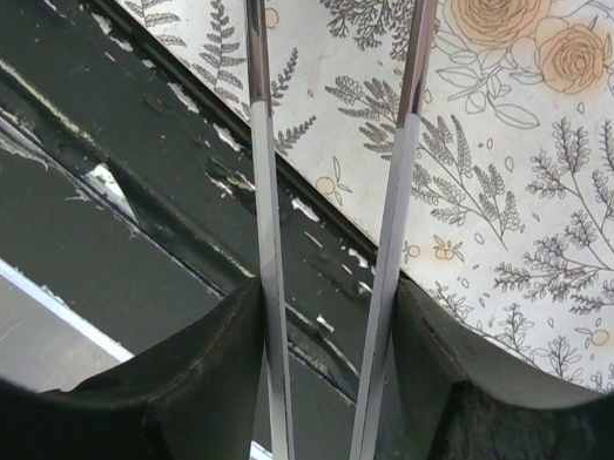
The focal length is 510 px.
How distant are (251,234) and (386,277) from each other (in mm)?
105

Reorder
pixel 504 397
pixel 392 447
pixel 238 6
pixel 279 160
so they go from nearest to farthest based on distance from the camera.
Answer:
pixel 504 397, pixel 238 6, pixel 279 160, pixel 392 447

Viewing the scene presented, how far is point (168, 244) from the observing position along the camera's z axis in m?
0.239

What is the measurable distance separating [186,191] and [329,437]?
152 mm

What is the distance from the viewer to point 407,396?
4.36 inches

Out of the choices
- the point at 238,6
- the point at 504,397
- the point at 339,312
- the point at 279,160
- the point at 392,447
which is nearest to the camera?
the point at 504,397

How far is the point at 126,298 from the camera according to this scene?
249 mm

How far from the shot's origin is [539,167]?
0.219 m

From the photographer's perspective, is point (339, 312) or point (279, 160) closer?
point (279, 160)

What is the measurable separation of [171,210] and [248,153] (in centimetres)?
4.5

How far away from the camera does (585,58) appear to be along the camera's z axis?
0.201 meters

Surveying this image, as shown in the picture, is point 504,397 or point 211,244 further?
point 211,244

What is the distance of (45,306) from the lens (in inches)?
10.00

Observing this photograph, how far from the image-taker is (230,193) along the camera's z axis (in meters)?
0.231

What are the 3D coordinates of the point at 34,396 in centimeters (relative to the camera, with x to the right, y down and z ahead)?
(-2.1, 1.3, 4.0)

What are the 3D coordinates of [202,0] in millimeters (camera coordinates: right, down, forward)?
(-41, -91, 202)

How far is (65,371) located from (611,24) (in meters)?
0.301

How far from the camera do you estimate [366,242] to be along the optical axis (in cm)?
23.6

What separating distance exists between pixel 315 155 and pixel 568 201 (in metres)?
0.116

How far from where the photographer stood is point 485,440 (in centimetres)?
5.7

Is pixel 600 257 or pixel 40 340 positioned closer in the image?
pixel 600 257

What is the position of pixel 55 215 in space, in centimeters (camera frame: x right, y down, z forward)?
(-11.4, -0.7, 23.5)
